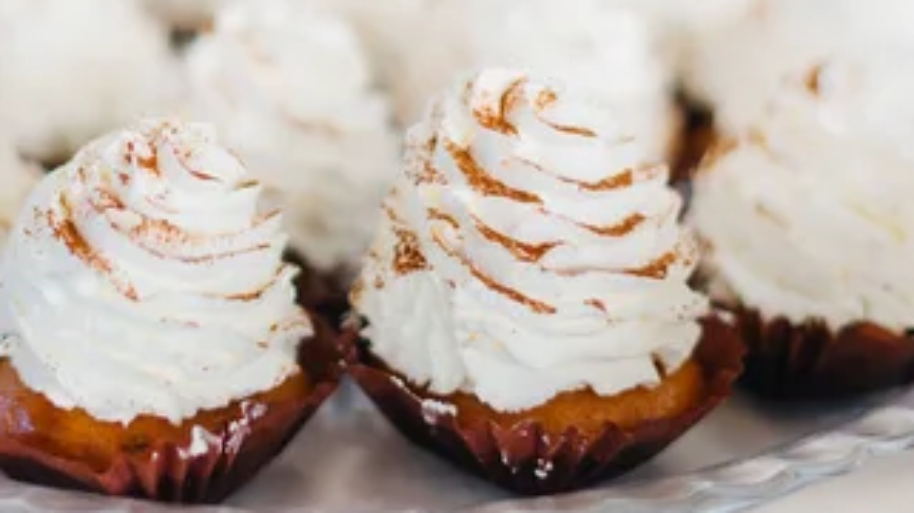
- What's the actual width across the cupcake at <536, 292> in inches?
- 2.9 in.
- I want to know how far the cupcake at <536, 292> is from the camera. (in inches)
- 21.8 in.
